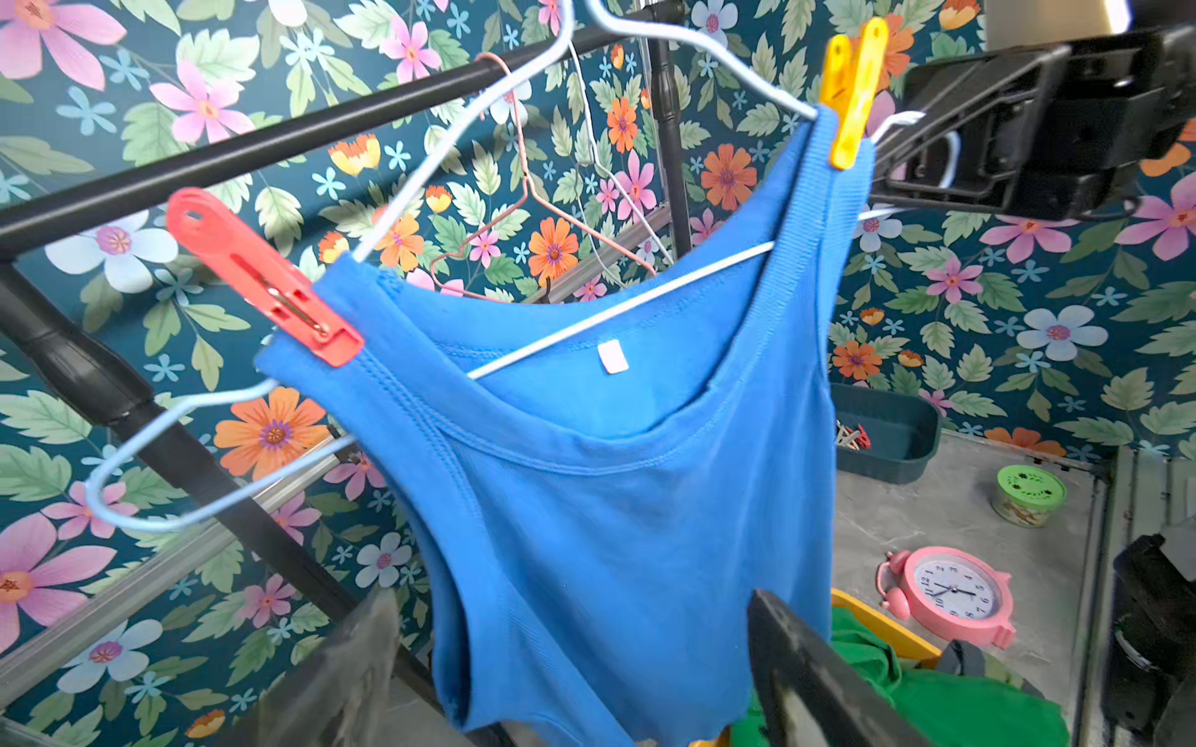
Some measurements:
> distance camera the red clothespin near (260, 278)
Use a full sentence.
The distance between the lens and the red clothespin near (260, 278) is 132 mm.
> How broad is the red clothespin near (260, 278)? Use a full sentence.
The red clothespin near (260, 278) measures 16 mm across.
